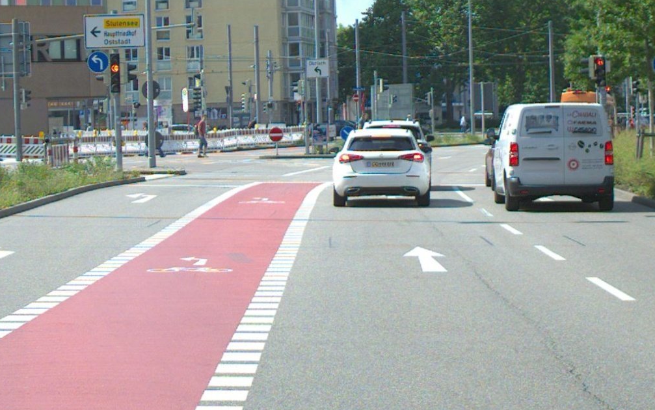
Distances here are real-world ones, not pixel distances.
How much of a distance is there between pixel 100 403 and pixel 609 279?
35.0 ft

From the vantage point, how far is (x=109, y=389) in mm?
12599

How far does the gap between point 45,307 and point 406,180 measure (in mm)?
22725

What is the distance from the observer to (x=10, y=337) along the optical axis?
51.8ft

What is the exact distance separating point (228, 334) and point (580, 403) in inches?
174

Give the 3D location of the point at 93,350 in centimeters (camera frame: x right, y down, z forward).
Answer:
(-157, 97, 1493)

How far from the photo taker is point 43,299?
19269 mm

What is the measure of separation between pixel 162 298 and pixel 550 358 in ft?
18.4

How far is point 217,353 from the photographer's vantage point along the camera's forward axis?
582 inches

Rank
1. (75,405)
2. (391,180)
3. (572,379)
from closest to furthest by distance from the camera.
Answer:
(75,405)
(572,379)
(391,180)

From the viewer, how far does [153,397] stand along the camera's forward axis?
40.4 ft

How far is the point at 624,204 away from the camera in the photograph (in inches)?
1527

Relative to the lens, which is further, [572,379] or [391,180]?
[391,180]

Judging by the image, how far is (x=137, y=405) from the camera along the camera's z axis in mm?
11974

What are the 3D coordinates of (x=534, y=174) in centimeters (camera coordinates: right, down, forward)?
(355, -53, 3851)

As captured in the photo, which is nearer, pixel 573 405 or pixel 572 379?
pixel 573 405

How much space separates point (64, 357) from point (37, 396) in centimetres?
195

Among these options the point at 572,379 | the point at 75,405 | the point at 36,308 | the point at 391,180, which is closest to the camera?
the point at 75,405

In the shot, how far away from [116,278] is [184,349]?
721 centimetres

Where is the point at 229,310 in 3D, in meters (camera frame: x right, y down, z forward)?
(-0.81, 0.86, 18.30)

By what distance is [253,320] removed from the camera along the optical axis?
17289 mm

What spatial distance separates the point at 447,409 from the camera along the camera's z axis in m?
11.9
